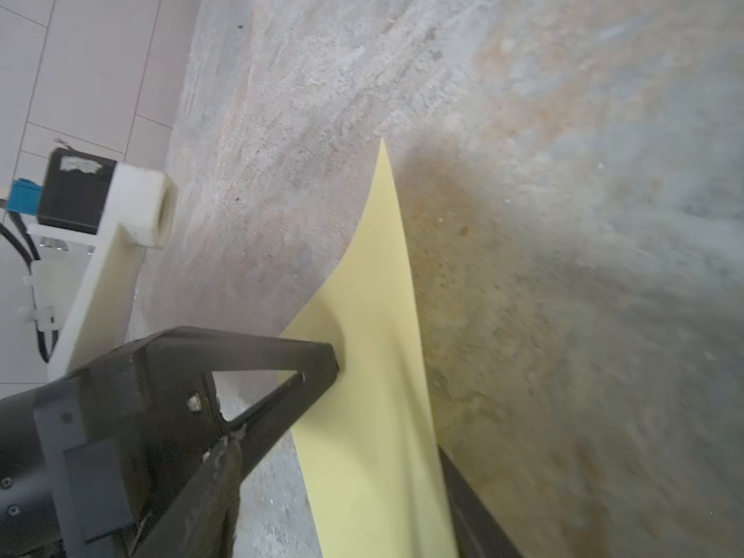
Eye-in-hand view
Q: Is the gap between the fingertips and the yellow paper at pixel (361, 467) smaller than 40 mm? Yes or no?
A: no
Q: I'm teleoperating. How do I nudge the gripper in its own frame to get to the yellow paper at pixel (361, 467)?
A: right by 15 mm, down by 62 mm, forward by 41 mm
